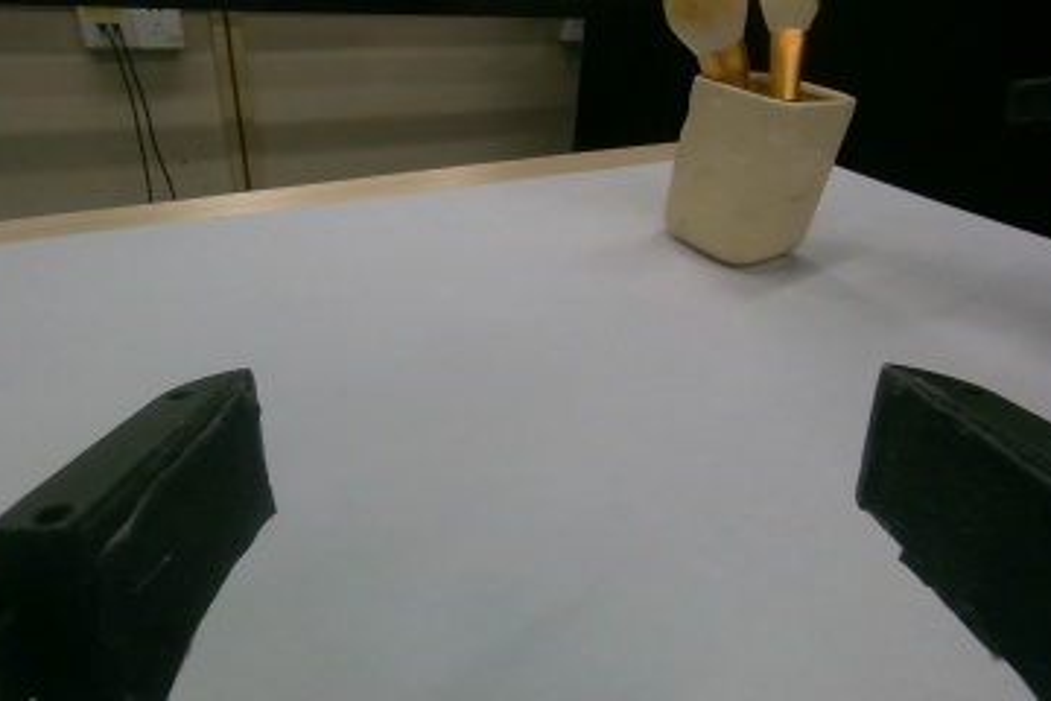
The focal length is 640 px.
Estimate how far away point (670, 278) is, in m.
0.41
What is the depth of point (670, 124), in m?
1.20
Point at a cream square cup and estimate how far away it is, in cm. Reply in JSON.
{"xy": [760, 141], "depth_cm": 38.0}
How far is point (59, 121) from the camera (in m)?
1.21
